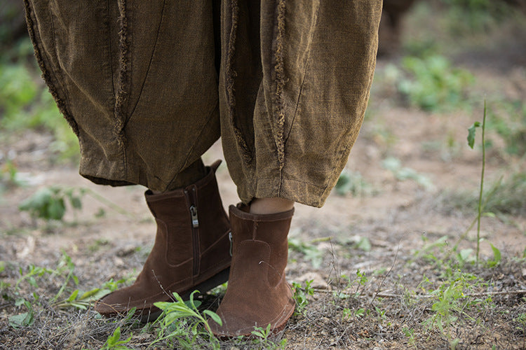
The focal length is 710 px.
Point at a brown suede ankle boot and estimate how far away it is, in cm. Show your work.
Position in the image: (179, 249)
Endpoints: (137, 312), (219, 161)
Size in pixels = √((219 − 137)² + (312 − 161)²) = 172 px
True size ≈ 23.0 cm
Distance from the camera = focal length × true size ÷ size in pixels = 710 × 23.0 ÷ 172 = 94.9 cm
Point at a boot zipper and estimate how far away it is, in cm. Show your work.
Position in the image: (194, 229)
Endpoints: (192, 188), (197, 274)
Size in pixels = √((197 − 192)² + (274 − 188)²) = 86 px
True size ≈ 11.4 cm
Distance from the camera = focal length × true size ÷ size in pixels = 710 × 11.4 ÷ 86 = 94.1 cm
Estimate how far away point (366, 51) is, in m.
0.801
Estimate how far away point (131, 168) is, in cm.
88.6
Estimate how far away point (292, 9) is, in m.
0.763
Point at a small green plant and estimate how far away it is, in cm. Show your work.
Position in the image: (482, 172)
Endpoints: (477, 263), (484, 101)
Size in pixels = √((484 − 477)² + (263 − 101)²) = 162 px
True size ≈ 23.5 cm
Distance from the camera = focal length × true size ÷ size in pixels = 710 × 23.5 ÷ 162 = 103.0 cm
